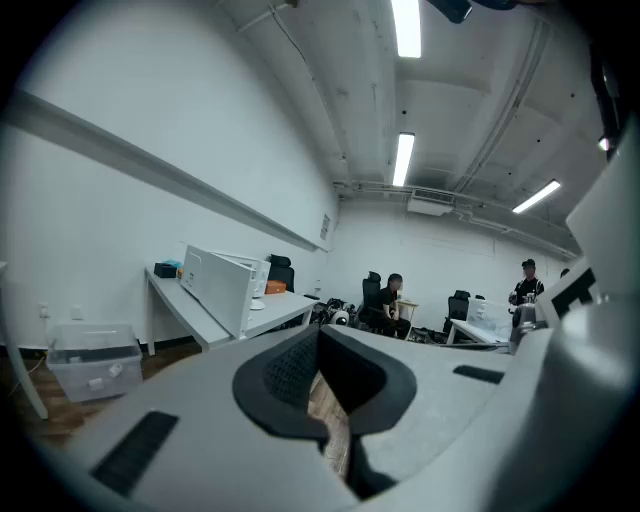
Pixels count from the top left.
In camera coordinates, the surface at (x=429, y=302) has a depth of 3.0m.
In camera coordinates, the microwave seen at (x=226, y=285) has a depth of 0.5m.
In camera coordinates, the surface at (x=304, y=237) has a depth of 2.6m.
